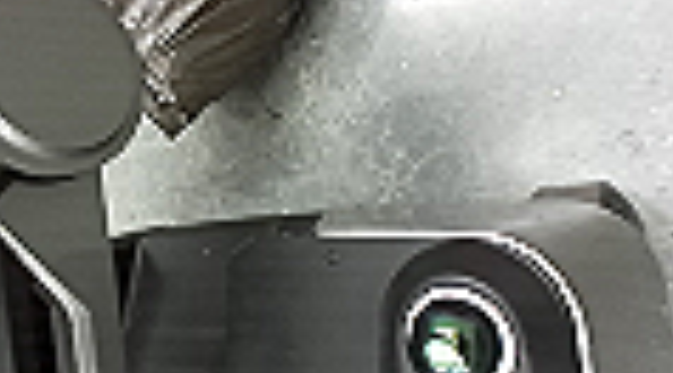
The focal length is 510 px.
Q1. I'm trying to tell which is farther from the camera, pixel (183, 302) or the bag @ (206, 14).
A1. The bag @ (206, 14)

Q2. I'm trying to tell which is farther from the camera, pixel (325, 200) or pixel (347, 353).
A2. Pixel (325, 200)

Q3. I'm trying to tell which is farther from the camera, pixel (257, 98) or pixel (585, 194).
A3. Pixel (257, 98)

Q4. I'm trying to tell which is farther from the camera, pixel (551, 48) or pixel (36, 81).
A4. Pixel (551, 48)

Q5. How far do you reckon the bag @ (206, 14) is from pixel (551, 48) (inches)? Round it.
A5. 14 inches

